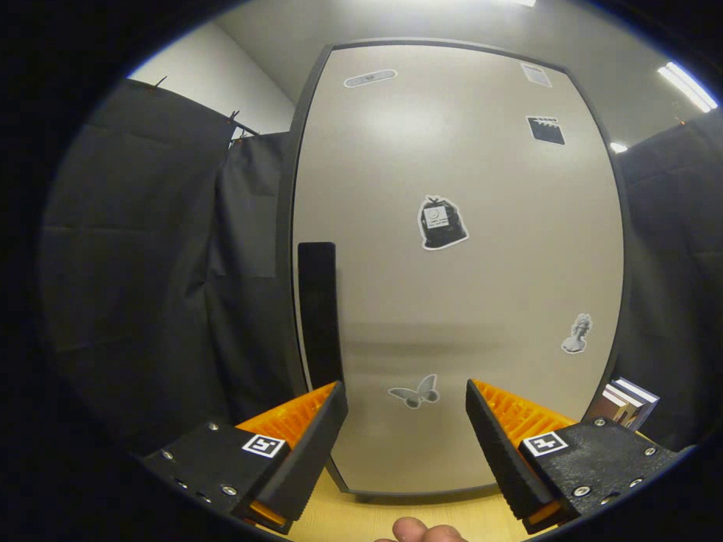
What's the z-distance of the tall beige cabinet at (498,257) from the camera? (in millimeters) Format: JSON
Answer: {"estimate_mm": 197}
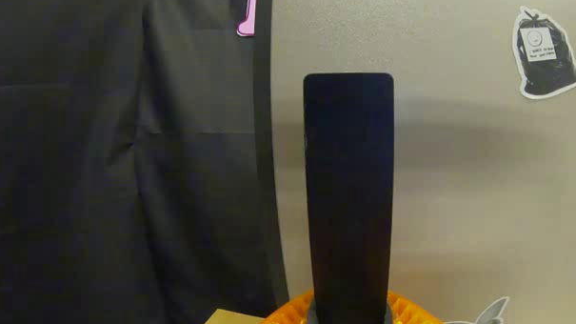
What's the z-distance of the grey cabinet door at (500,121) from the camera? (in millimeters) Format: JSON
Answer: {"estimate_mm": 124}
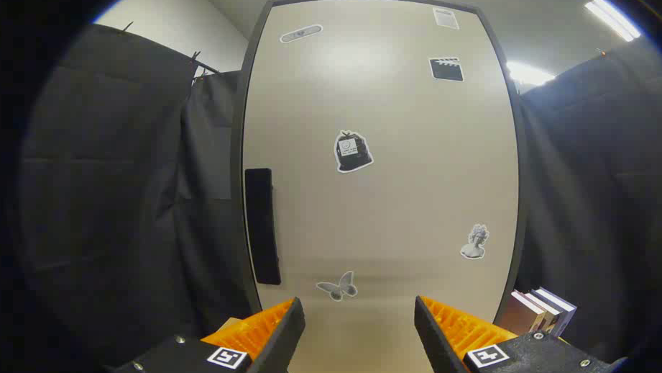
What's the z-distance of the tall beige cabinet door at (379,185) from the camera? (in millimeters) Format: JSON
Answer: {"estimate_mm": 257}
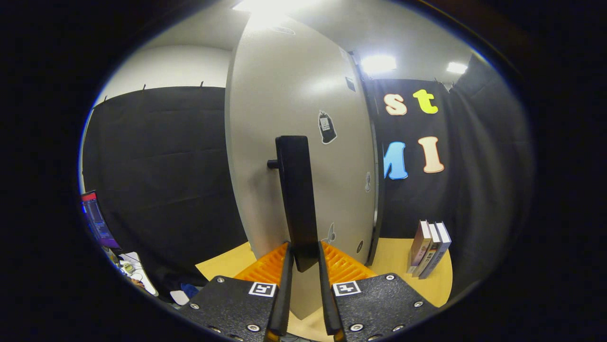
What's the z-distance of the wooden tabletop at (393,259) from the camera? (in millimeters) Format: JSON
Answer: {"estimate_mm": 484}
